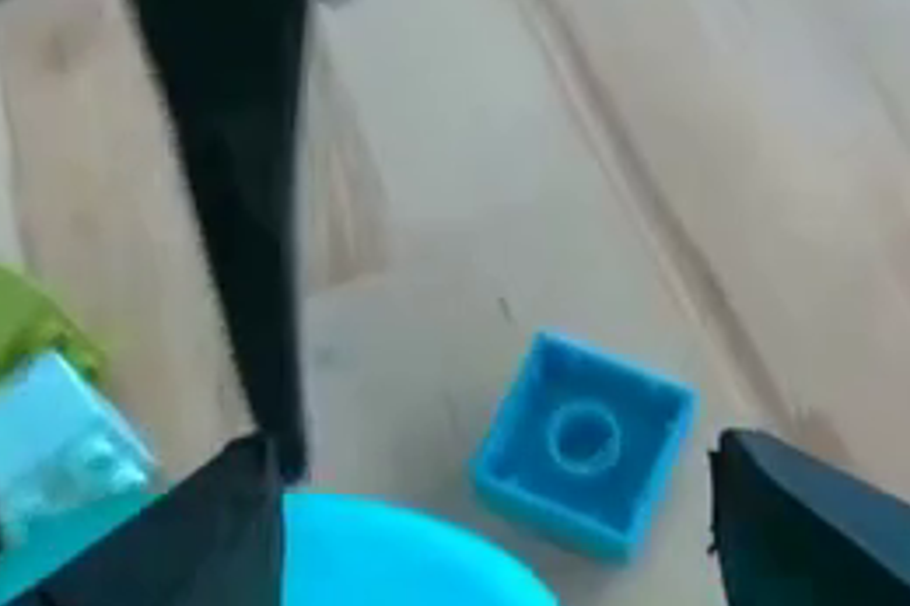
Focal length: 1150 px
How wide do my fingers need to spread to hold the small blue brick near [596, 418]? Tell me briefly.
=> 33 mm
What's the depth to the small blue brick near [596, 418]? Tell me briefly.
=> Around 212 mm.
